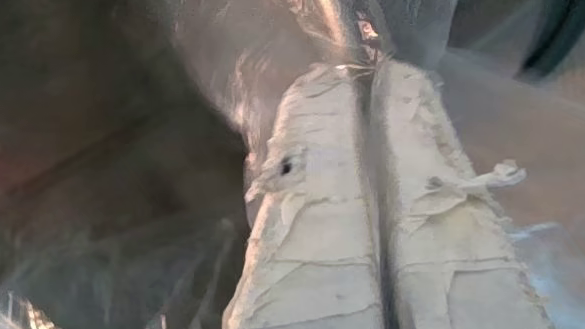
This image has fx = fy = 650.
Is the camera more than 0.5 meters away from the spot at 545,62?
no
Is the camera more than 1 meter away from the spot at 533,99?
no
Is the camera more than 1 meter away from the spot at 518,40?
no
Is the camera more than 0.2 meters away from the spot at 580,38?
yes
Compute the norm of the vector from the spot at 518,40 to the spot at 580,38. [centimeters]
Looks like 4 centimeters.
